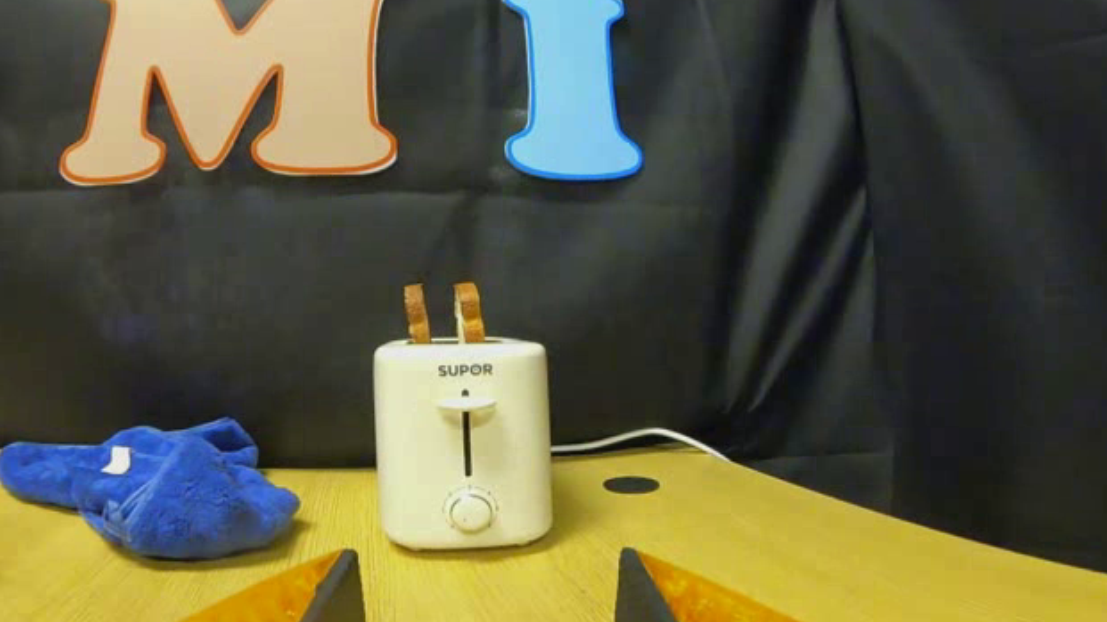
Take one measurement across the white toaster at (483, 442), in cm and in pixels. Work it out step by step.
Physical size ~ 12.5 cm
Opposite edges: (377, 446), (550, 440)
Size in pixels = sqrt((550 - 377)**2 + (446 - 440)**2) = 173 px
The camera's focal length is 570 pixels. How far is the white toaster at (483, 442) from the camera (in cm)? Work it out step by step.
Distance = focal length * physical size / size in pixels = 570 * 12.5 / 173 = 41.2 cm
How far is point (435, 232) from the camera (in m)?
0.631
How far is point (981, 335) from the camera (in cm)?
51.0
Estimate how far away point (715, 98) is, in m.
0.667
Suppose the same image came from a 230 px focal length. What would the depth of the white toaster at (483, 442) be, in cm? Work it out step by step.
Distance = focal length * physical size / size in pixels = 230 * 12.5 / 173 = 16.6 cm
